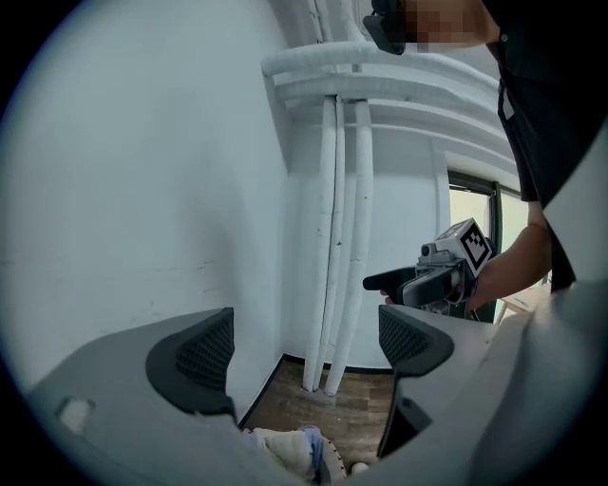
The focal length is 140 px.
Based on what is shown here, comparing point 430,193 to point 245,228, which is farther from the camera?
point 430,193

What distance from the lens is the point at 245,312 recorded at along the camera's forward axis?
0.570 metres

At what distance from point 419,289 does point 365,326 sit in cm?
93.1

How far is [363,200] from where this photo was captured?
0.622 metres

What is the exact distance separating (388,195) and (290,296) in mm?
919

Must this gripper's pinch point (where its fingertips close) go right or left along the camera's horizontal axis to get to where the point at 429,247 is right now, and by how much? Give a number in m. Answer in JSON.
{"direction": "right", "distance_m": 0.185}

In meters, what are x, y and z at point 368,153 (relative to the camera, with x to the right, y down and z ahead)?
(0.305, -0.429, 0.624)

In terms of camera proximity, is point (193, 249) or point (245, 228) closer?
point (193, 249)

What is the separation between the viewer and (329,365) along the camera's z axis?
0.871m

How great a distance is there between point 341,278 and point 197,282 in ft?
2.051

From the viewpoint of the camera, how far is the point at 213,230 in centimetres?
40.6

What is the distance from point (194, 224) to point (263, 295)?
1.702 feet

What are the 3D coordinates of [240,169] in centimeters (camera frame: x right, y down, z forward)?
(-25.7, -27.1, 49.9)

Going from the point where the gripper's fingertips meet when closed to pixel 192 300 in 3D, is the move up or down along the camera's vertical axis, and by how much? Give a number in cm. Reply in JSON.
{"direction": "down", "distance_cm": 12.3}

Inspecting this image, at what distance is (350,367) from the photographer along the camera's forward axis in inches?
33.45

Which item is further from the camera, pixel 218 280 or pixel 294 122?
pixel 294 122

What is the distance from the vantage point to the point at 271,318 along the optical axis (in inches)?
31.79

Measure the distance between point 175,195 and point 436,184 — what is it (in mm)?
1282

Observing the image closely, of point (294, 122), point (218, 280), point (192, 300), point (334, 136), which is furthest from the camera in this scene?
point (294, 122)

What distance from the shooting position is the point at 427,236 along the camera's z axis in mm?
748

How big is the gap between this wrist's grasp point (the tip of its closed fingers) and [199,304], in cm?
43.4

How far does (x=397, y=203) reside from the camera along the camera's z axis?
2.570ft

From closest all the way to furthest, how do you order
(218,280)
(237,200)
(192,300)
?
(192,300)
(218,280)
(237,200)

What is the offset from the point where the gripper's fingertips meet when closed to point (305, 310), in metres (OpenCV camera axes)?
(-0.018, 0.444, 0.820)

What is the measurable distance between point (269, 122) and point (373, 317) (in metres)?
1.320

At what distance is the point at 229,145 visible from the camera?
41.9 centimetres

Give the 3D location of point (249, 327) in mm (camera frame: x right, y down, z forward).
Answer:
(-273, 420, 595)
